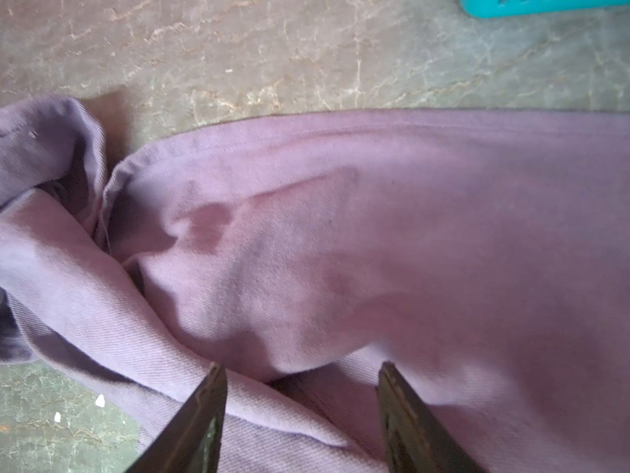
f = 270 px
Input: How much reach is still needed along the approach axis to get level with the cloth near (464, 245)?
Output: Approximately 6.9 centimetres.
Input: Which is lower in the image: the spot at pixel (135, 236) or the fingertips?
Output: The fingertips.
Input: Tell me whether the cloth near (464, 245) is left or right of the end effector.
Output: Right.
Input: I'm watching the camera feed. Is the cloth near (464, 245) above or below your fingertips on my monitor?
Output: Above.
